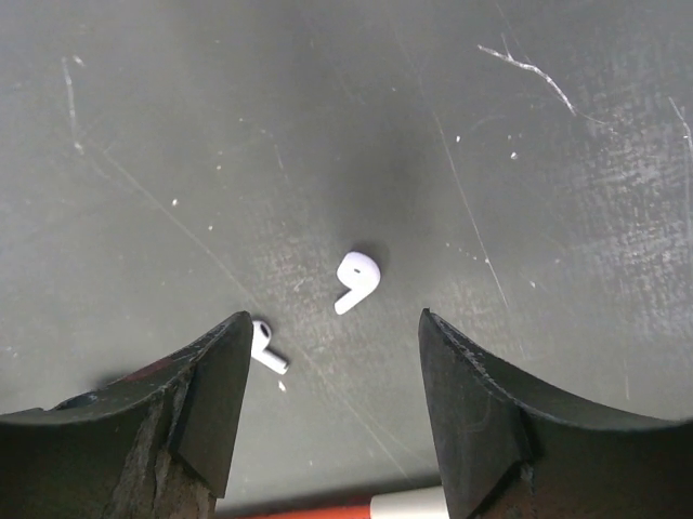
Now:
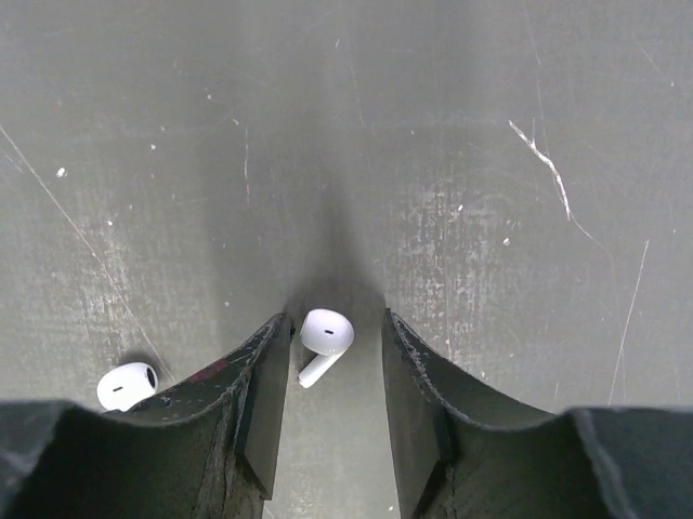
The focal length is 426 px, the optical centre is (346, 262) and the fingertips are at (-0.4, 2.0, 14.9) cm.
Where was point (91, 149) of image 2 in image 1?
[187, 181]
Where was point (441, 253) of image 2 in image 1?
[454, 185]
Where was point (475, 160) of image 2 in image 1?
[458, 92]
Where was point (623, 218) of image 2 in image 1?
[635, 93]
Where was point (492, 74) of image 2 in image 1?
[447, 11]
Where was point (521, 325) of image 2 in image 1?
[558, 231]
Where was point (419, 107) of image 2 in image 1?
[393, 66]
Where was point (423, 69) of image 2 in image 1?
[386, 34]
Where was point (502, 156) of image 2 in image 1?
[483, 79]
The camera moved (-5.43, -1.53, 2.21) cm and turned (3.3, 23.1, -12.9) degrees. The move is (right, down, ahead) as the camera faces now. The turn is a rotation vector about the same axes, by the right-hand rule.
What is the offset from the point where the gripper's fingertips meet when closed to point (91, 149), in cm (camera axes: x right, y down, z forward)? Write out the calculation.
Same point in image 1: (187, 181)
Lens distortion: small
Corrected for the turn = (187, 181) rotated by (-3.3, -23.1, 12.9) degrees = (-24, 123)
Disparity in x = -24 − 91 = -115 px
Pixels from centre = -24 − 346 = -370 px
Depth = (focal length × move right − pixels from centre × move ahead) ÷ disparity = (426 × (-5.43) − (-370) × 2.21) ÷ (-115) = (-2313.18 − (-817.7)) ÷ (-115) = -1495.48 ÷ (-115) = 13.0 cm
Right of the camera = (x − centre x) × depth ÷ focal length = (91 − 346) × 13.0 ÷ 426 = -7.8 cm
Down from the camera = (y − centre y) × depth ÷ focal length = (149 − 262) × 13.0 ÷ 426 = -3.4 cm
From the fingertips = (right, down, depth) − fingertips = (-7.8, -3.4, 13.0) − (-0.4, 2.0, 14.9) = (-7.4, -5.4, -1.9) cm
Between the fingers? no
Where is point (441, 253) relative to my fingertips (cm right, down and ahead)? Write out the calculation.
Same point in image 1: (454, 185)
Lens distortion: small
Corrected for the turn = (454, 185) rotated by (-3.3, -23.1, 12.9) degrees = (292, 218)
Disparity in x = 292 − 441 = -149 px
Pixels from centre = 292 − 346 = -54 px
Depth = (focal length × move right − pixels from centre × move ahead) ÷ disparity = (426 × (-5.43) − (-54) × 2.21) ÷ (-149) = (-2313.18 − (-119.34)) ÷ (-149) = -2193.84 ÷ (-149) = 14.7 cm
Right of the camera = (x − centre x) × depth ÷ focal length = (441 − 346) × 14.7 ÷ 426 = 3.3 cm
Down from the camera = (y − centre y) × depth ÷ focal length = (253 − 262) × 14.7 ÷ 426 = -0.3 cm
From the fingertips = (right, down, depth) − fingertips = (3.3, -0.3, 14.7) − (-0.4, 2.0, 14.9) = (3.7, -2.3, -0.2) cm
Between the fingers? no
